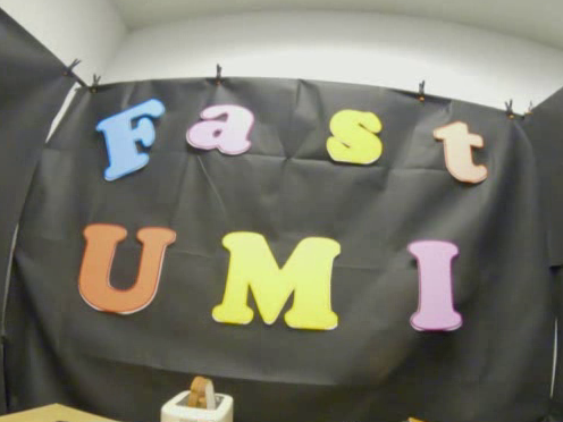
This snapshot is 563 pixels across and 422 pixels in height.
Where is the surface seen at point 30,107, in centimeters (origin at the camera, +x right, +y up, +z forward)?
(-109.2, 58.8, 130.2)

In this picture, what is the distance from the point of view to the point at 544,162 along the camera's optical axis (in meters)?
1.115

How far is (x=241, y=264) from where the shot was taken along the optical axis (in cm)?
106.2

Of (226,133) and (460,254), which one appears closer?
(460,254)

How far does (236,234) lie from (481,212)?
77.5cm

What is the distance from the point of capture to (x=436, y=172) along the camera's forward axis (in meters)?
1.188

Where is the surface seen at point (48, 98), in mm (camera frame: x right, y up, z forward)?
(-1074, 664, 1414)

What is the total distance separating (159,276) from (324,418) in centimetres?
66.7

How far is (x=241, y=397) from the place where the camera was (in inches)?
33.59

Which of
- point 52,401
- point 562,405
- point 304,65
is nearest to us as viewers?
point 562,405

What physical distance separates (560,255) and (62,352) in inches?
64.24

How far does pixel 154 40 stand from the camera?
100.84 inches

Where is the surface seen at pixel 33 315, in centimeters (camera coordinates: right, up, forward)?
(-86.6, -35.8, 102.8)

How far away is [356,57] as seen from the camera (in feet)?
6.859

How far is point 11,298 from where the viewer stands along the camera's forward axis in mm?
1065

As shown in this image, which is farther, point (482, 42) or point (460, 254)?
point (482, 42)

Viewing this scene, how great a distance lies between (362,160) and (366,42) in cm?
145.6

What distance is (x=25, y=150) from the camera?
4.181 ft

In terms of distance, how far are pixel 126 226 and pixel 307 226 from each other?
0.597 metres

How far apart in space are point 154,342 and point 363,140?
102.3 centimetres

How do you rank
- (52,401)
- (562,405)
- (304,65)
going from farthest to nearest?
(304,65) → (52,401) → (562,405)

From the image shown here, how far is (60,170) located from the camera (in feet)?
4.354

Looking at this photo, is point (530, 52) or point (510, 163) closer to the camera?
point (510, 163)
